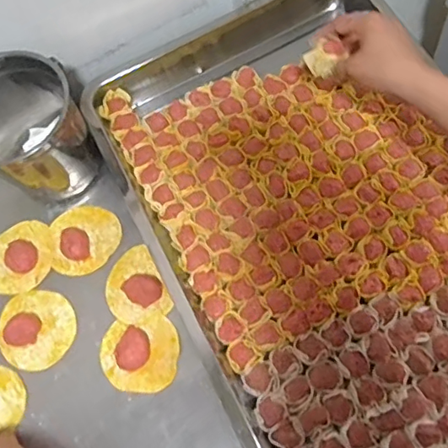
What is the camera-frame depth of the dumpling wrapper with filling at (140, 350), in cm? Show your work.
Edge pixels: (99, 354), (180, 354)
Real size across the view ≈ 8.6 cm
Size in pixels = 180 - 99 = 81 px
Focal length ≈ 530 px
Distance from the camera = focal length · real size / size in pixels = 530 · 8.6 / 81 = 56.3 cm
